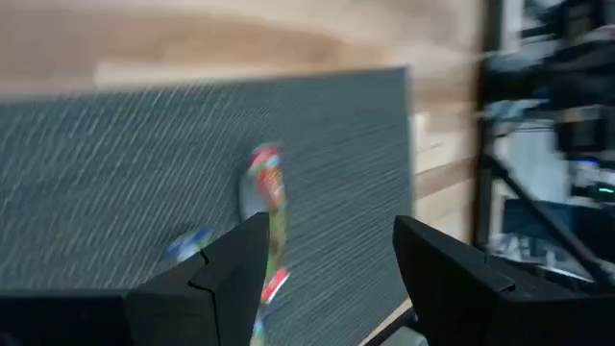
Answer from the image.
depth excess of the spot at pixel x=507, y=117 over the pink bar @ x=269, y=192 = 0.34 m
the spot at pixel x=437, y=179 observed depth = 0.57 m
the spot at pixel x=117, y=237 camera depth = 0.22 m
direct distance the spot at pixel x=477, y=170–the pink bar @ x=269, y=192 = 0.58 m
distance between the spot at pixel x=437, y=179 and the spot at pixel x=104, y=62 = 0.53 m
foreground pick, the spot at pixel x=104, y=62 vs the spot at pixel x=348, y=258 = the spot at pixel x=104, y=62
